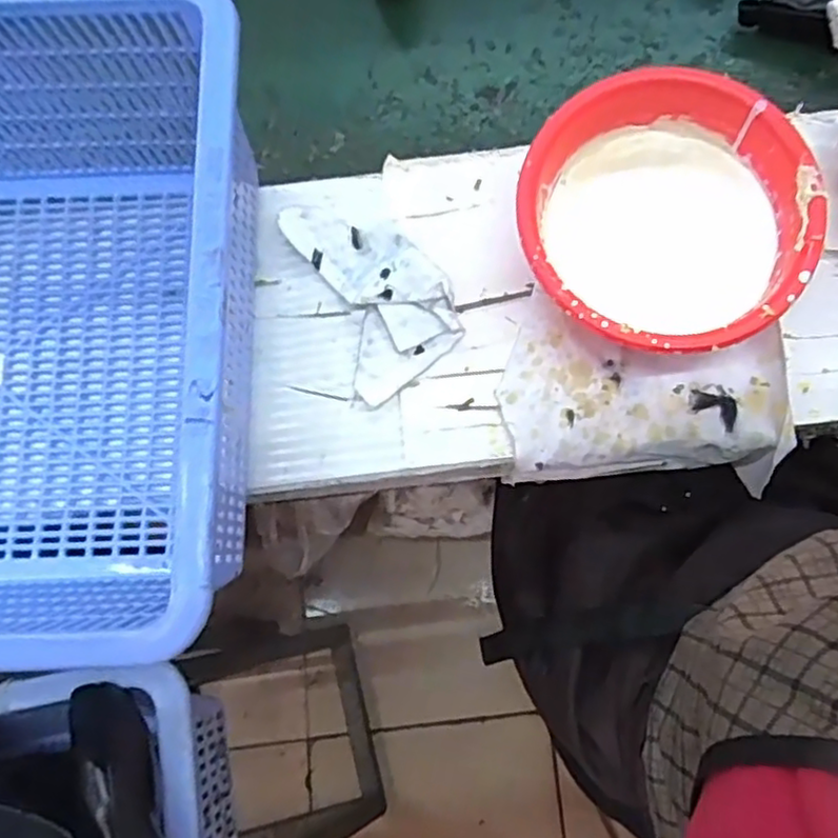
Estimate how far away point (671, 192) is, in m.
0.444
